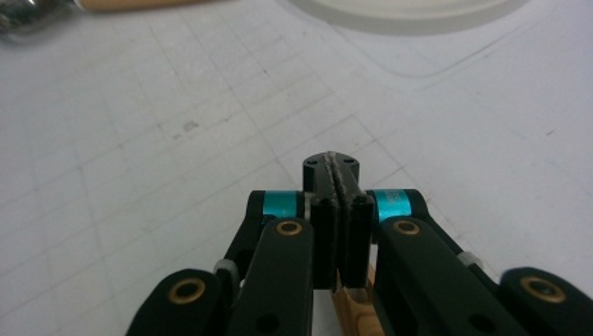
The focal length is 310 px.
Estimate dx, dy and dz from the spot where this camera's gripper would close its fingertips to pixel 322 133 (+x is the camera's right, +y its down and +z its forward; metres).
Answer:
(0.005, -0.024, 0.049)

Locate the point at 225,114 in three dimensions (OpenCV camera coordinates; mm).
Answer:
(-41, -30, 174)

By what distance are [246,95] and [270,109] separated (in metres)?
0.019

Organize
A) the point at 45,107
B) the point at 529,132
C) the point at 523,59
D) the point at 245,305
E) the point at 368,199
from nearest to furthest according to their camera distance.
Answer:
1. the point at 245,305
2. the point at 368,199
3. the point at 529,132
4. the point at 523,59
5. the point at 45,107

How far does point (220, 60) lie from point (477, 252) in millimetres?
177

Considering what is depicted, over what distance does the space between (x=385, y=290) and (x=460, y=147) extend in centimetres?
10.7

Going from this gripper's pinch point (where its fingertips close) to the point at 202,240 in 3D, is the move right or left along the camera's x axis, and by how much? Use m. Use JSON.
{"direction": "left", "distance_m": 0.053}

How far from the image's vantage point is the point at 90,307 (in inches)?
5.18

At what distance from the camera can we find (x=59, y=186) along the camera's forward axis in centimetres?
16.3

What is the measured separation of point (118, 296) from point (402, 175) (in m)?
0.140

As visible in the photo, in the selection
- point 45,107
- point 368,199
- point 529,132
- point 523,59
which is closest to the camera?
point 368,199

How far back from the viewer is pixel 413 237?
65mm

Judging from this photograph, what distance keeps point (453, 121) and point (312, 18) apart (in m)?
0.115

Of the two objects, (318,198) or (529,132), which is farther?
(529,132)

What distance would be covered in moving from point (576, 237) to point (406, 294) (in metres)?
0.117

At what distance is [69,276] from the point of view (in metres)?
0.139

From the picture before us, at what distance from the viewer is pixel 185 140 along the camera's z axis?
0.168 metres

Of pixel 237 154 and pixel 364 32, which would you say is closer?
pixel 237 154

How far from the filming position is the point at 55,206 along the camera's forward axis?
6.19 inches

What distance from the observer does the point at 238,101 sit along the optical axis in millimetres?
178

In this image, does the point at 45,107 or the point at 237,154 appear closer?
the point at 237,154

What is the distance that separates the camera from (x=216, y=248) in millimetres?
138

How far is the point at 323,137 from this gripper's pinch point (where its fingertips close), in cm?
5.3

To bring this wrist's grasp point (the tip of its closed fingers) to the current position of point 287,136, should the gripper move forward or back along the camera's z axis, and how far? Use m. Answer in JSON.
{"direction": "forward", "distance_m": 0.050}

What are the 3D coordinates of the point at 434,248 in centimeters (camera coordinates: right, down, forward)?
(2.8, 1.7, 6.2)

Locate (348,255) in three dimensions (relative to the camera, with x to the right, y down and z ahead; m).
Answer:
(0.013, 0.022, 0.076)

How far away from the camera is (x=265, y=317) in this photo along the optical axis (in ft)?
0.155
